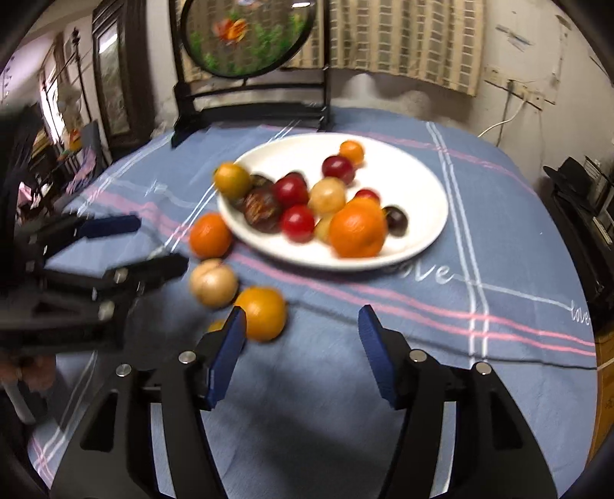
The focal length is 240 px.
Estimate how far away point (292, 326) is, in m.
0.168
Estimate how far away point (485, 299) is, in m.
0.157
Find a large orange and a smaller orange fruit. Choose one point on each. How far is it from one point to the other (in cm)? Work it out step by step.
Large orange: pixel (357, 231), depth ≈ 16.4 cm
Smaller orange fruit: pixel (263, 314), depth ≈ 14.4 cm
Gap across the image ≈ 8.3 cm
Depth gap = 16.4 - 14.4 = 2.0 cm
Straight-line distance = sqrt(gap across the image^2 + depth gap^2) = sqrt(8.3^2 + 2.0^2) = 8.5 cm
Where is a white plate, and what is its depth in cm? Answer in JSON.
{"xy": [429, 184], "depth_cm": 24.8}
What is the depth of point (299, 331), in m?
0.164
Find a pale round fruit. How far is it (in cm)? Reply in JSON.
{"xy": [213, 283], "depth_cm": 17.0}
